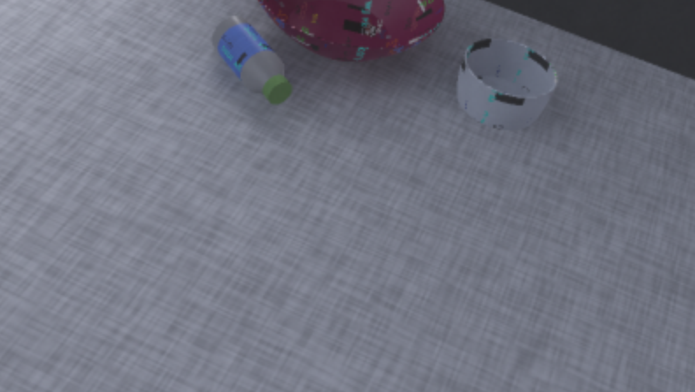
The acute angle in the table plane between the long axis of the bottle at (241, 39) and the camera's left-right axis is 56°.
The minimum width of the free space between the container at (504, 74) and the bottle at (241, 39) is 20.0 cm.
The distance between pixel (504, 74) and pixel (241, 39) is 32.8 cm.
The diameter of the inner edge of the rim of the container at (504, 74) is 10.4 cm.
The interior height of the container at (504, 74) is 4.9 cm.
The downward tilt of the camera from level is 42°.
